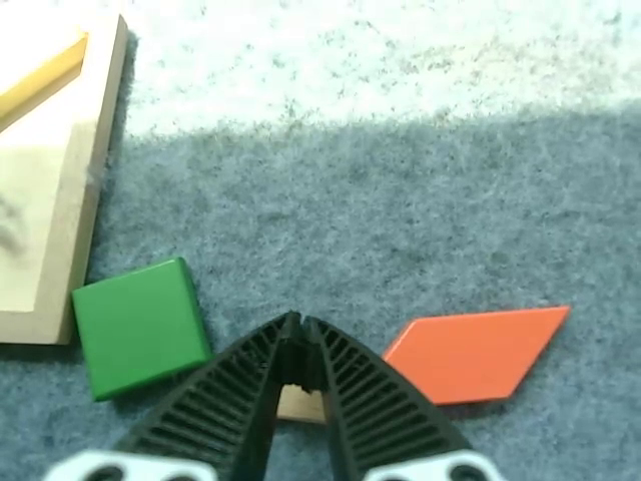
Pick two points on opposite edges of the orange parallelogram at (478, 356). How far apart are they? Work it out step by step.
Actual size ≈ 2.5 cm
Endpoints: (475, 313), (482, 401)
Size in the image = √((482 - 475)² + (401 - 313)²) = 88 px
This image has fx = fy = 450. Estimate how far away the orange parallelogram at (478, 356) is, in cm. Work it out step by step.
Depth = focal length × actual size / size in the image = 450 × 2.5 / 88 = 12.8 cm
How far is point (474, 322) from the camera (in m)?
0.136
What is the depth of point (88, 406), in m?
0.139
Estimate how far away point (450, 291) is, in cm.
14.8
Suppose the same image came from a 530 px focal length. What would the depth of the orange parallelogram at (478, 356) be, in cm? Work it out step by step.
Depth = focal length × actual size / size in the image = 530 × 2.5 / 88 = 15.1 cm
